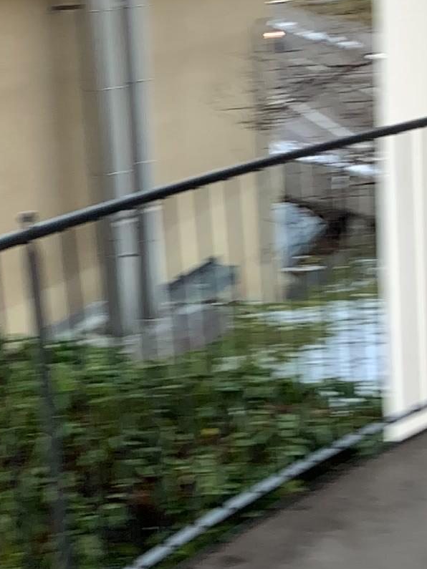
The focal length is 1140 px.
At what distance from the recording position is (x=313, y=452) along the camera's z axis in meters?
3.51

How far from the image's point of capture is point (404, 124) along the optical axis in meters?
4.16

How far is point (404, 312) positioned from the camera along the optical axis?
442cm

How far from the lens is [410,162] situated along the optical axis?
427 centimetres

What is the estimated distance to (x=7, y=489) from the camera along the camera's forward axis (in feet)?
8.44

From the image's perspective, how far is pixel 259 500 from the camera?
335 cm

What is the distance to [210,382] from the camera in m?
3.19

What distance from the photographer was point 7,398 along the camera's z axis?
8.44 feet
